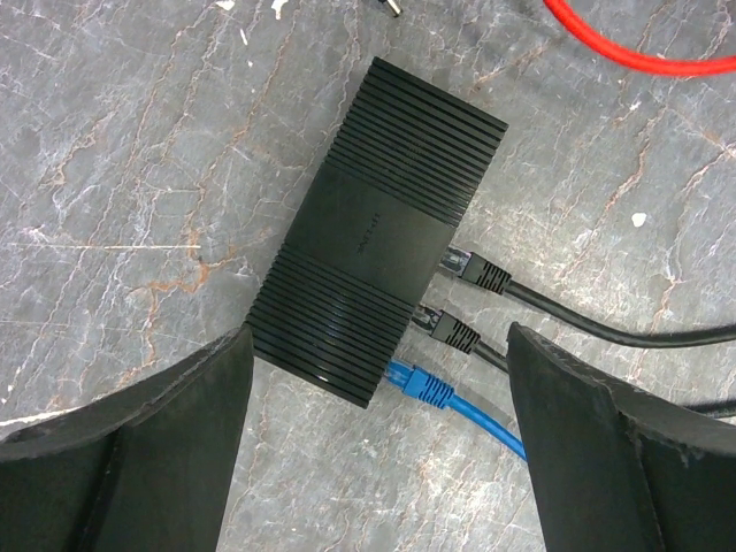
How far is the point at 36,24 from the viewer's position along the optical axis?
0.242m

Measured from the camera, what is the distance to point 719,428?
0.254 feet

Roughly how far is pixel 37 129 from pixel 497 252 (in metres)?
0.230

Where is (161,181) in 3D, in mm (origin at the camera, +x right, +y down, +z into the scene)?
(-99, -46, 244)

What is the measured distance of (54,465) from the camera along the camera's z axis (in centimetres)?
6.2

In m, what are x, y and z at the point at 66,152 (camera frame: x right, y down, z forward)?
(-0.145, -0.060, 0.244)

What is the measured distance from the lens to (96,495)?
0.070m

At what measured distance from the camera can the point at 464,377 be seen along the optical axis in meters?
0.244

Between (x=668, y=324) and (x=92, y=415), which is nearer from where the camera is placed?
(x=92, y=415)

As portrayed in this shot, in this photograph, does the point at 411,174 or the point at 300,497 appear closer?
the point at 411,174

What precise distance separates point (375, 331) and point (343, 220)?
0.050 metres

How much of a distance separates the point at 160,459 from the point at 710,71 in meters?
0.268

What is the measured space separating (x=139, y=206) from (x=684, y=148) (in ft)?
0.877

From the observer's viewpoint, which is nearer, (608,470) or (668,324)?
(608,470)

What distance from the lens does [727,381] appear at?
0.241 meters

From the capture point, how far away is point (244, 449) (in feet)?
0.814

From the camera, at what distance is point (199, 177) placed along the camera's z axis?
0.243 m

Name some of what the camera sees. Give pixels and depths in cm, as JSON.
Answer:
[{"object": "blue plug", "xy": [422, 384], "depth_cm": 22.7}, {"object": "black ribbed switch", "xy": [381, 230], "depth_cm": 21.6}]
